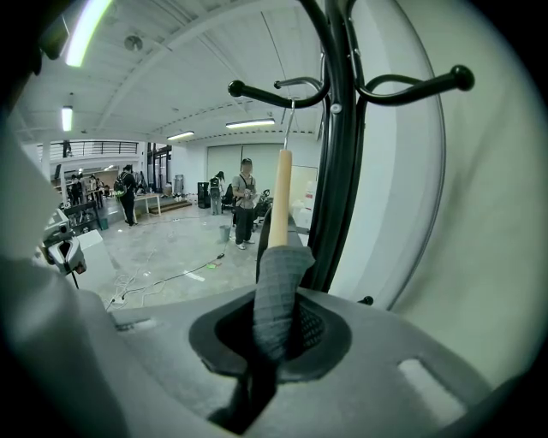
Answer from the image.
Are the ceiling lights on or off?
On

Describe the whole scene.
This is a wide fisheye view of a large, bright indoor workspace with white walls, a pale floor and strip lights on the ceiling. Close to the camera there is a black stand with curved, ball-tipped hooks, and a wooden stick with a metal hook hangs in front of it. Several people are standing further back among tables and equipment.

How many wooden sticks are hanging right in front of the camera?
One

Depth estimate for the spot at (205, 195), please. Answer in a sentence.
It's roughly 4.69 m from the lens.

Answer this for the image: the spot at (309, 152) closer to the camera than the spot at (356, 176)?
no

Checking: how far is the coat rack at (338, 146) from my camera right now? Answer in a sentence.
It's roughly 0.11 m from the lens.

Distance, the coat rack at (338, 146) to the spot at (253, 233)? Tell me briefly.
Approximately 2.96 m.

